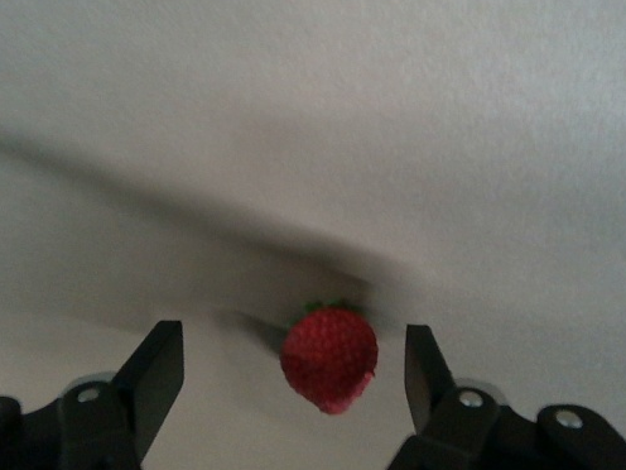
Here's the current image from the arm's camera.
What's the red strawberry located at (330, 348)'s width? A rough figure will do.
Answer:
3 cm
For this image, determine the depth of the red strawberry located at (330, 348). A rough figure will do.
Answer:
15 cm
